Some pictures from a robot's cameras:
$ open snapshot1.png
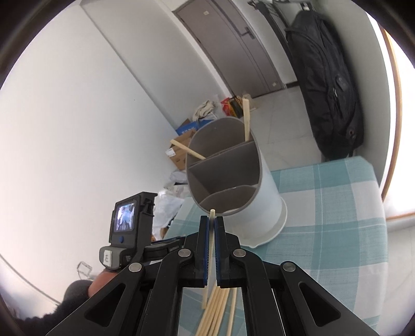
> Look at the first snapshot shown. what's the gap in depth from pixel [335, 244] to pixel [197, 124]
1138 millimetres
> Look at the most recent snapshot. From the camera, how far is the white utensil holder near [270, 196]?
193 millimetres
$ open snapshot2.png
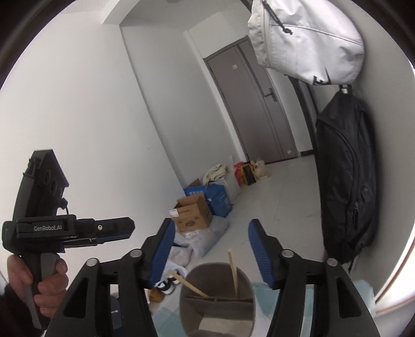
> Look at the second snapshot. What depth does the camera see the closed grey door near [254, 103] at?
2140 millimetres
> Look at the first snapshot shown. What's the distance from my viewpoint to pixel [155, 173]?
1204 millimetres
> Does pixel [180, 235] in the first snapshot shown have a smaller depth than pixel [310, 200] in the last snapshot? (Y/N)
Y
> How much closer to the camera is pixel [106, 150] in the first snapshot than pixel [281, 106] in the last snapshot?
1063 millimetres
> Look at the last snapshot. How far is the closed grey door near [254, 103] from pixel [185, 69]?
1125 millimetres
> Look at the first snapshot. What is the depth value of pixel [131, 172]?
1038 millimetres
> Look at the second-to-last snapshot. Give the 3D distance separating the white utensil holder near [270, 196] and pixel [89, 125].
1137 millimetres
